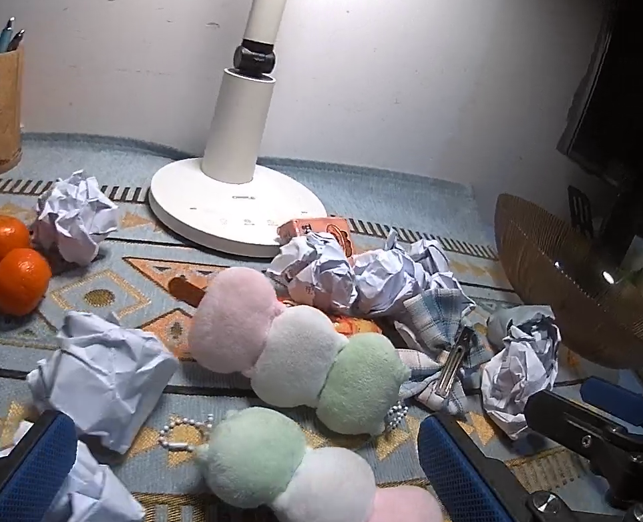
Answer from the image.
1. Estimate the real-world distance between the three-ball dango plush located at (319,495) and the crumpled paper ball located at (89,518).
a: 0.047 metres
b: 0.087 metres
b
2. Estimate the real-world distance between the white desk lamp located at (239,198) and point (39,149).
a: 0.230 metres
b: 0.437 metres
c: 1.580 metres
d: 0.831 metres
a
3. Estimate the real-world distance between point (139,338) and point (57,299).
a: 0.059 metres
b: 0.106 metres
b
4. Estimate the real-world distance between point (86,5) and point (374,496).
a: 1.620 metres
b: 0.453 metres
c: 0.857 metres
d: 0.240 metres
b
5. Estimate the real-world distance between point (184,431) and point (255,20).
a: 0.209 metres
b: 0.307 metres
b
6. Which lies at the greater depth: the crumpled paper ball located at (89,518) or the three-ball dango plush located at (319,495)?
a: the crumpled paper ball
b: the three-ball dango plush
b
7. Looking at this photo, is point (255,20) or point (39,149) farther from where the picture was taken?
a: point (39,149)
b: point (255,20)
a
